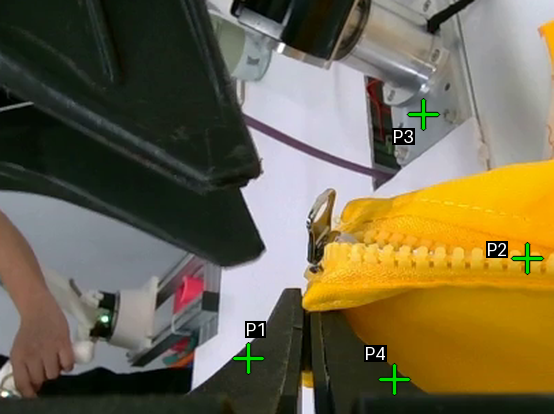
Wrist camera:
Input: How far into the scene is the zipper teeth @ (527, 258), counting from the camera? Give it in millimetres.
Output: Around 123mm.
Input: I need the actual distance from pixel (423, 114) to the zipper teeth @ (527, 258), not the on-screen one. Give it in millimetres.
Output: Around 345mm.
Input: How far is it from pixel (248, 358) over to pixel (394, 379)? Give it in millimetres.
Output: Around 27mm.
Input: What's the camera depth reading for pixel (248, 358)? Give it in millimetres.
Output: Around 95mm.
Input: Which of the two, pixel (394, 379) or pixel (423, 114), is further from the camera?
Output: Pixel (423, 114).
